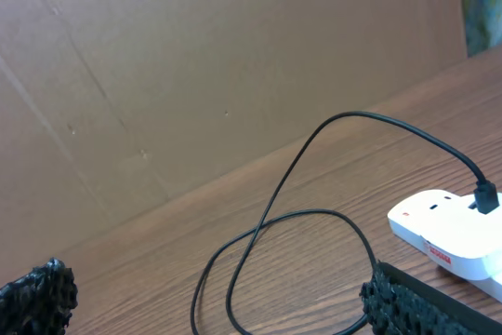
What's your best estimate of how long the black plug is? Measure in cm.
Answer: 2.2
Checking: how far is the black plug from my camera right now? Measure in cm.
Answer: 22.3
If you stretched a string from the black plug at (x=484, y=192) straight to the white adapter at (x=470, y=240), how long would it be? Measure in cm.
Answer: 3.9
